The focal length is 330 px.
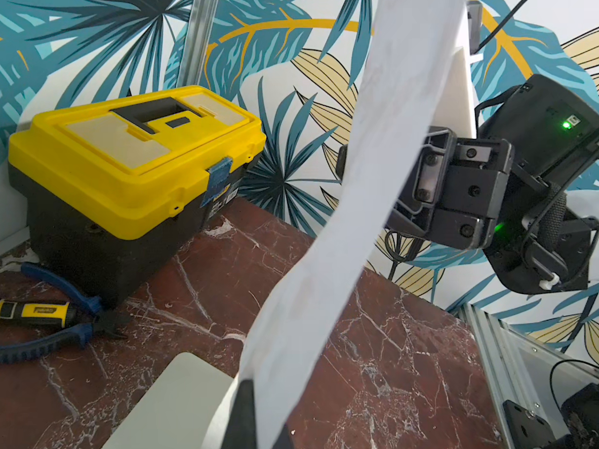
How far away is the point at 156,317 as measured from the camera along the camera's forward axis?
1.338ft

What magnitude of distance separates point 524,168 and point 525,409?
18.77 inches

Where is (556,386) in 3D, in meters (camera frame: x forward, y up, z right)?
(0.682, -0.274, 0.460)

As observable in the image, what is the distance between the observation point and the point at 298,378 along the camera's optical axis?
7.9cm

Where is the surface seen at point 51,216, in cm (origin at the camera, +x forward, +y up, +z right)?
(32.6, 0.8, -27.3)

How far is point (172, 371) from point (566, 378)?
2.451 ft

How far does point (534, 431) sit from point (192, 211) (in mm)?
592

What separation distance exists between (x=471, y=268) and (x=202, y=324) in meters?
0.573

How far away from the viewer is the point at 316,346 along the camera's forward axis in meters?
0.078

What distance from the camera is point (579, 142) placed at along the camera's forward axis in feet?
0.871

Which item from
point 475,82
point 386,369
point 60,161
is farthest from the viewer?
point 475,82

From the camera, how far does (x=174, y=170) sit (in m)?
0.348

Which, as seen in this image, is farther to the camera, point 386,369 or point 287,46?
point 287,46

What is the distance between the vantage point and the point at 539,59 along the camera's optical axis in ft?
1.803

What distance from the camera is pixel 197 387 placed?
0.365m

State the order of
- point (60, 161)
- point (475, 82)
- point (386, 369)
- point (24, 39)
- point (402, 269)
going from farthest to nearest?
point (402, 269) → point (475, 82) → point (386, 369) → point (24, 39) → point (60, 161)

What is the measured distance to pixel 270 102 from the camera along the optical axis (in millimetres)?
666

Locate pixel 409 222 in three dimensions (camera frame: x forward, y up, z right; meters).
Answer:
(0.213, 0.002, 0.066)

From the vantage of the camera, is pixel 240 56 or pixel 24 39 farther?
pixel 240 56

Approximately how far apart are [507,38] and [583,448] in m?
0.523

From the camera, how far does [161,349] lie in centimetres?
38.2

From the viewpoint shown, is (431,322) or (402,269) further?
(402,269)

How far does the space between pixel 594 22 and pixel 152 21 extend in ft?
2.186
